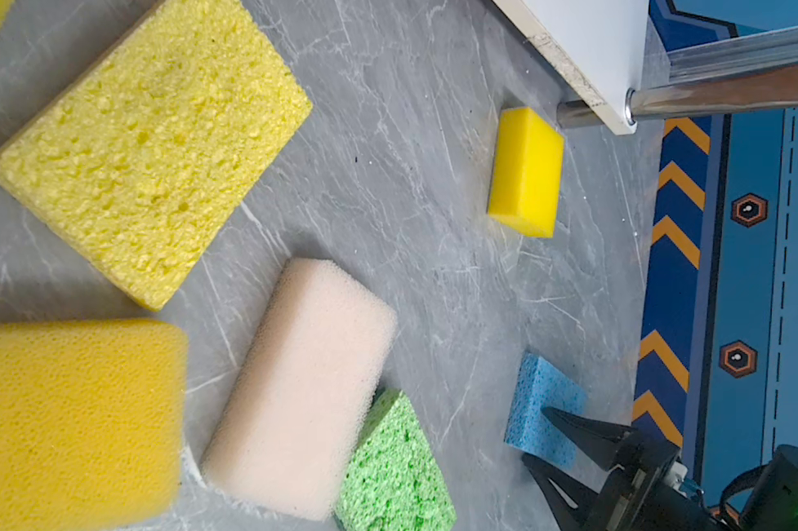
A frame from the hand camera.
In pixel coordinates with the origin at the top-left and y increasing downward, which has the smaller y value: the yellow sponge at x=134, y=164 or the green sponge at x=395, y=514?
The yellow sponge.
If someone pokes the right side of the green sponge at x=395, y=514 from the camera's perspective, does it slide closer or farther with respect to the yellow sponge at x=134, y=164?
Closer.
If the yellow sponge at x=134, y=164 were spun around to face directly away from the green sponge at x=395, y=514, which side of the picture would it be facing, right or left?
Left.
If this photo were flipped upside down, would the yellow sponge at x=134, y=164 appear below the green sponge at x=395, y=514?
Yes.
